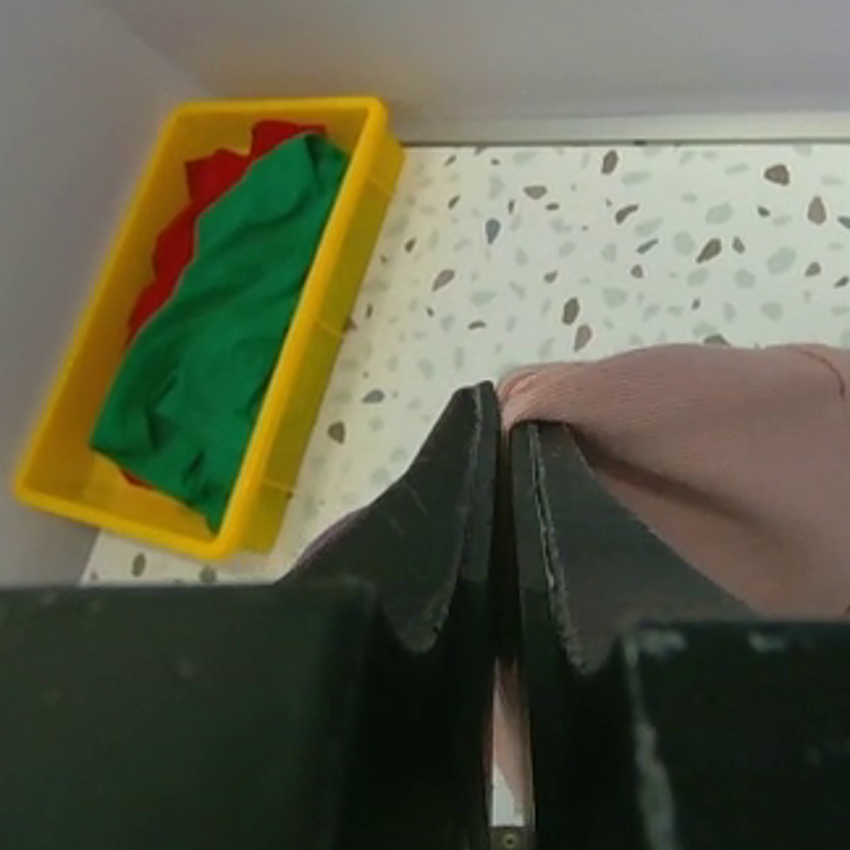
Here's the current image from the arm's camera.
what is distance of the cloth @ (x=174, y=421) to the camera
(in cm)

78.1cm

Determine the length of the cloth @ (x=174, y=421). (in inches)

11.1in

